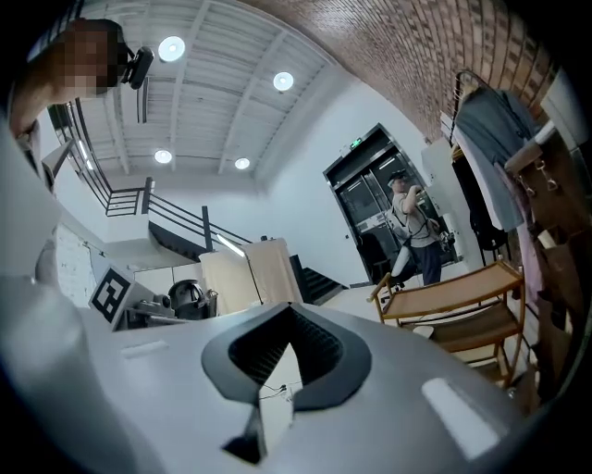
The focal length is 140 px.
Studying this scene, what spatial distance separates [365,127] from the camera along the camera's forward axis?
8.523 ft

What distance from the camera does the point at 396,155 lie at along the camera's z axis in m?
2.36

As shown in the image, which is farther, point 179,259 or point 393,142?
point 179,259

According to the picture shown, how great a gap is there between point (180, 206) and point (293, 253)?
428.9cm

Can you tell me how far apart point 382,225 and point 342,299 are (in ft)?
6.27

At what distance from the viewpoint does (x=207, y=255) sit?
246.4 centimetres

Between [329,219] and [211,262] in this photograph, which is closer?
[211,262]

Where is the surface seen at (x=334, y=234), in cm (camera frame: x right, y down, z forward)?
(113.3, 0.1, 372.2)

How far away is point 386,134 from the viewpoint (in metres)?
2.32

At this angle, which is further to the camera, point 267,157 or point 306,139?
point 267,157

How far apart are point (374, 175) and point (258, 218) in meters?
4.20

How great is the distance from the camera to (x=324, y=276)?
408.4 cm

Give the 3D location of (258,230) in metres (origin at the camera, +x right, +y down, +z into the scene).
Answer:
(-1.292, -0.139, 5.200)

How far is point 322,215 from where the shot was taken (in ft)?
12.98

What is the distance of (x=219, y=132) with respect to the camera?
152.30 inches

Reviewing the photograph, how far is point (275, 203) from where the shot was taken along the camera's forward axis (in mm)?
5645

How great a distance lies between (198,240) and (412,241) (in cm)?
464.8
